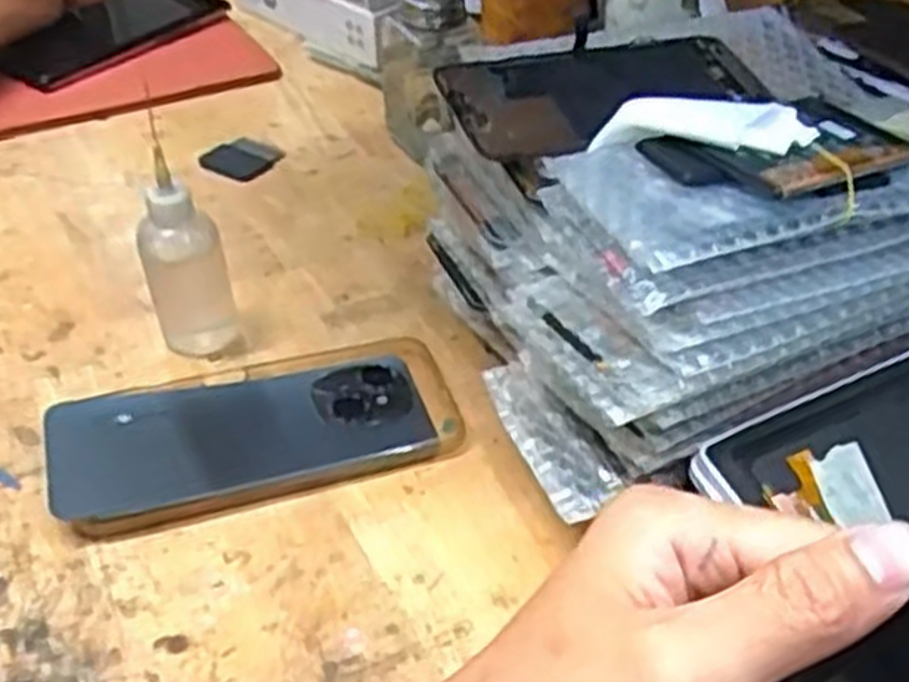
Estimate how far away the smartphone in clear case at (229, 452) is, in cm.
47.6
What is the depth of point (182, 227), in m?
0.479
